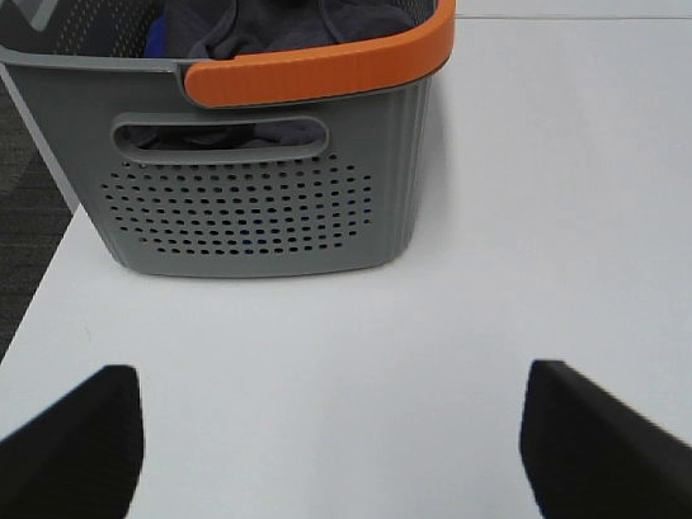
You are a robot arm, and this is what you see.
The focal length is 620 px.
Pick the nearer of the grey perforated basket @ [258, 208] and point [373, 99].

point [373, 99]

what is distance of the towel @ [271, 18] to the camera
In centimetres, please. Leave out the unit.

55.4

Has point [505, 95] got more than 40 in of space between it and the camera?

no

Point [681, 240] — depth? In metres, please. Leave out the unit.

0.475

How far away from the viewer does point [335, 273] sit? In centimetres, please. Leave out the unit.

46.2

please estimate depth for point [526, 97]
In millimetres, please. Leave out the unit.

595

